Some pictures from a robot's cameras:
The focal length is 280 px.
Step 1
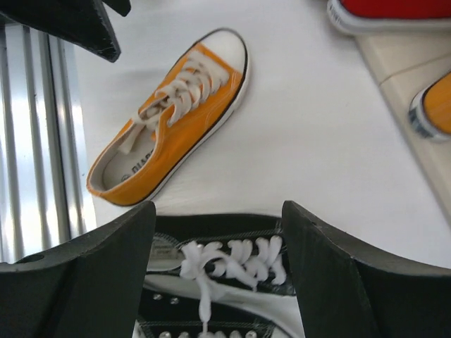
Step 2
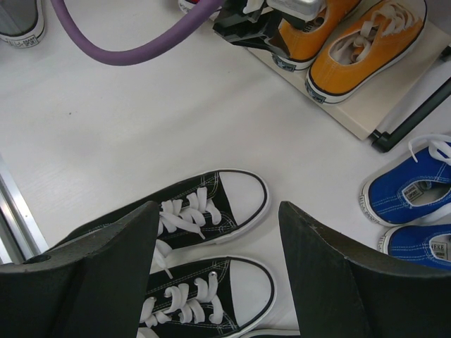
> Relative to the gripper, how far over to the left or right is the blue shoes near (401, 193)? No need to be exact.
right 20 centimeters
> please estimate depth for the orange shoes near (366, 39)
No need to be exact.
36 centimeters
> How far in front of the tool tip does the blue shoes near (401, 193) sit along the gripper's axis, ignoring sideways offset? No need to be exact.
10 centimeters
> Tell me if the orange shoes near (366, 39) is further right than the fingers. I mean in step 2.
yep
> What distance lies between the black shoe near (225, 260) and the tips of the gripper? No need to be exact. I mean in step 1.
11 centimeters
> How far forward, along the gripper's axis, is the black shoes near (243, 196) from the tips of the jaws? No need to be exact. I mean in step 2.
11 centimeters
